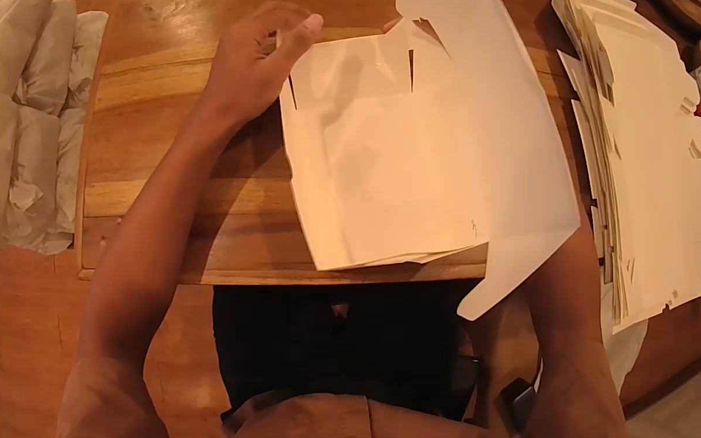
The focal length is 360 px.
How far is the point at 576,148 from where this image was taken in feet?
1.195

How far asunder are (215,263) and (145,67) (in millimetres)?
254

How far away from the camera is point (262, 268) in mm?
330

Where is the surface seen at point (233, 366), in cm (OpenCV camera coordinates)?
(-19.1, 24.7, 54.1)

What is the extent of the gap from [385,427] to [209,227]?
0.866ft

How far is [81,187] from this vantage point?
1.075 ft

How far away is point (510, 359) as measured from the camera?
61.6 cm

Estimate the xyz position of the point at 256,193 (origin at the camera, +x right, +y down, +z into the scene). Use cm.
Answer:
(-9.0, -2.5, 33.5)

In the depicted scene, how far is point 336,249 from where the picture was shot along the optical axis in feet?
1.085

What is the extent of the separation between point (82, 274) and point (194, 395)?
36.14 inches

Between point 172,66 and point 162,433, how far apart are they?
383 mm

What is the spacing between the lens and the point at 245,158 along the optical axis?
1.113 feet

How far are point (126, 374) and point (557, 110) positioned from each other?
0.539 m

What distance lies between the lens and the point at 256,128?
35.0 centimetres

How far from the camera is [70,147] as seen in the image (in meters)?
0.445

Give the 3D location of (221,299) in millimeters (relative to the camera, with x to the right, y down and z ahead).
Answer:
(-206, 130, 544)

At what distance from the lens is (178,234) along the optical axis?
0.933 feet
